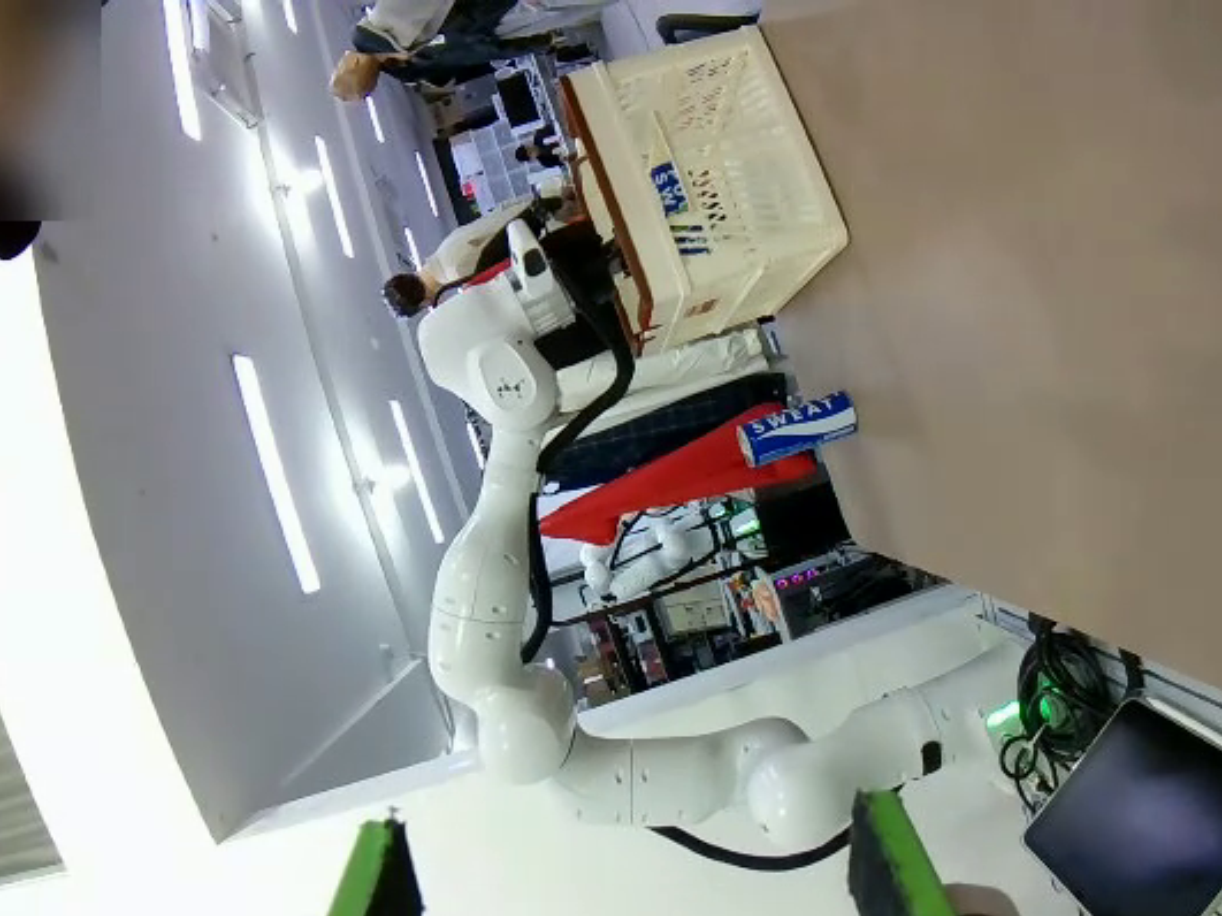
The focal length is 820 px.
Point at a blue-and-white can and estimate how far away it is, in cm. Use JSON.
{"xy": [822, 420], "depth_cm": 91.4}
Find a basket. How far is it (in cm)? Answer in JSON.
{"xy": [700, 173], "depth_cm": 70.1}
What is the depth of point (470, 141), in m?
6.926
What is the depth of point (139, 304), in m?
2.493
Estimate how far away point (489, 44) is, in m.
3.375
